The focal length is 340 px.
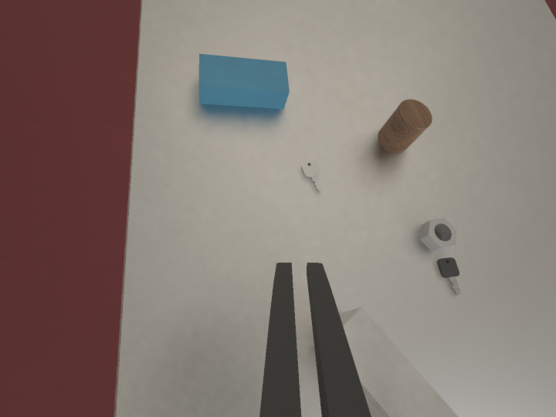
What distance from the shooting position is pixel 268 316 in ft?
1.024

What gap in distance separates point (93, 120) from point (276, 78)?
0.926 metres

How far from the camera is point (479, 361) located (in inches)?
13.16

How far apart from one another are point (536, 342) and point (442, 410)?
16.8 centimetres

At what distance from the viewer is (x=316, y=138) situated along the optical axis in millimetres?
402

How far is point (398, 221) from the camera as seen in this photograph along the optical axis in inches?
14.93

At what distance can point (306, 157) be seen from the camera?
1.277 feet

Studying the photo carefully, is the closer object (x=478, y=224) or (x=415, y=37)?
(x=478, y=224)

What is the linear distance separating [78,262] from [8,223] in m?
0.220

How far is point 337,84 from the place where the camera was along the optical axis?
44.3 centimetres

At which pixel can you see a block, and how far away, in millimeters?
[388,373], 269 millimeters

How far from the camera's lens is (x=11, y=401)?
0.771m

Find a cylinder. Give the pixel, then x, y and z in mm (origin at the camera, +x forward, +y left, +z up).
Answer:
(405, 126), at (373, -141, 91)

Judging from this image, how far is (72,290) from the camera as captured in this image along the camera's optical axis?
883mm

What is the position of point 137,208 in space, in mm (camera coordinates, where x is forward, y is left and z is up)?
(328, 137, 0)

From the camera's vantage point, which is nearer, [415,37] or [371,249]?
[371,249]

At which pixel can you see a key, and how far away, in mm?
(449, 272), 363 mm

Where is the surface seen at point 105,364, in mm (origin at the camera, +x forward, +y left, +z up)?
(833, 427, -386)

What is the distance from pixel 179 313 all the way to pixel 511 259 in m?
0.369
